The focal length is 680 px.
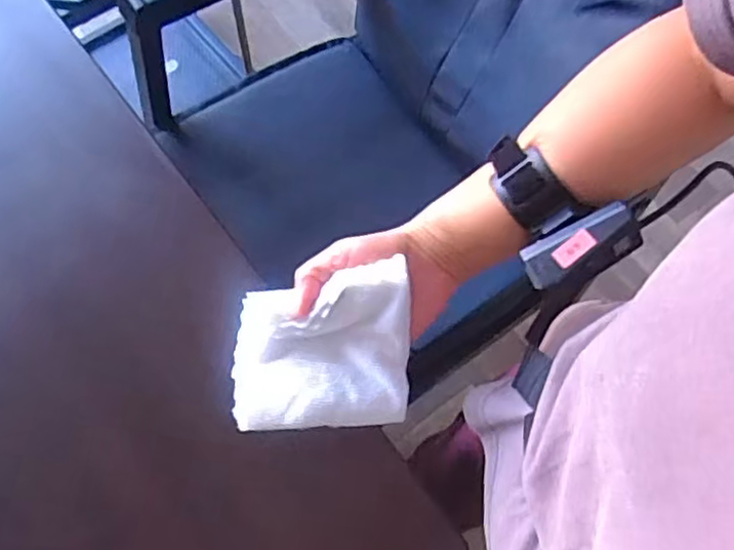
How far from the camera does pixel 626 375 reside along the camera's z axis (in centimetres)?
25.9

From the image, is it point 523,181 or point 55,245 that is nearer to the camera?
point 523,181

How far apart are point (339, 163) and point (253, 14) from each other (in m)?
0.797

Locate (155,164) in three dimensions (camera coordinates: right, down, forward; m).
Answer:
(-0.187, -0.098, 0.605)

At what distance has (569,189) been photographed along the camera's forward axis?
0.419 meters

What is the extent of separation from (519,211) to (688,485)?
23.2cm

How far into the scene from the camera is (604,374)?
0.283 m

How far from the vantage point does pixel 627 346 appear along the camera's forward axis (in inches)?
10.44

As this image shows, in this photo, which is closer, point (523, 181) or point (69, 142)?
point (523, 181)

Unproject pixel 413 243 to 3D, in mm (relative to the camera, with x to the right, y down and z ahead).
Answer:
(31, -21, 452)

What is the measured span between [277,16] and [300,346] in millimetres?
1336

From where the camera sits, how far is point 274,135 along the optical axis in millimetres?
973

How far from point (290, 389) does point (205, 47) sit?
1.209 metres

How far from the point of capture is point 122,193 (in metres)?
0.599

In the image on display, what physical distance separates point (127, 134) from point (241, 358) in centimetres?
27.5

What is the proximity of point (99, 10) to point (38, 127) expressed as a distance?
0.491 m

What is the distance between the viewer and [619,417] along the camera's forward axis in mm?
262

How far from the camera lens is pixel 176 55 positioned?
4.759ft

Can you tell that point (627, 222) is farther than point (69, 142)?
No

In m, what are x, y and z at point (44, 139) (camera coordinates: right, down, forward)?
(-0.288, -0.121, 0.611)

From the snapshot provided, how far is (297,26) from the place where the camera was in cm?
163.2

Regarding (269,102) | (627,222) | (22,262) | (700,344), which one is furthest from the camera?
(269,102)

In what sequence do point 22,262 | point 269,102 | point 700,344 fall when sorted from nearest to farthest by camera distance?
point 700,344, point 22,262, point 269,102
